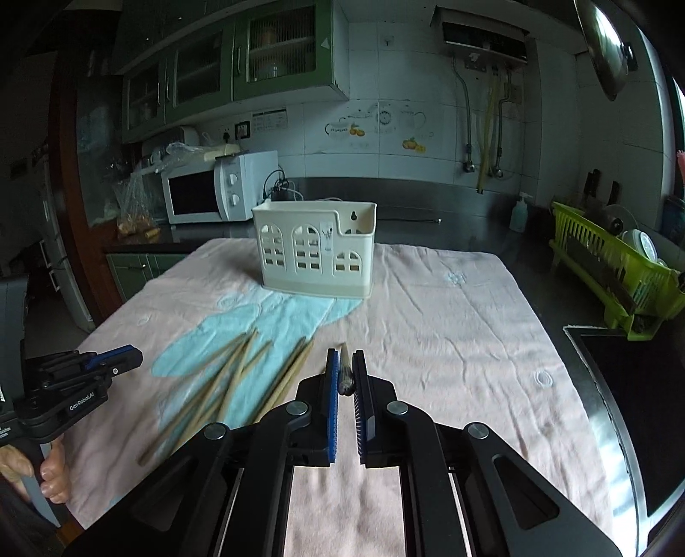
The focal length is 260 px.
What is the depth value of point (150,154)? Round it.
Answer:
Maybe 97 cm.
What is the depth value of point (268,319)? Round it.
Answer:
Maybe 38 cm.
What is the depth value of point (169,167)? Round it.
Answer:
Maybe 82 cm.
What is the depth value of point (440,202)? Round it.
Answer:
Maybe 104 cm.
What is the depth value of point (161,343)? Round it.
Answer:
Maybe 32 cm.
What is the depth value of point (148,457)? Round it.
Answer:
Maybe 17 cm.
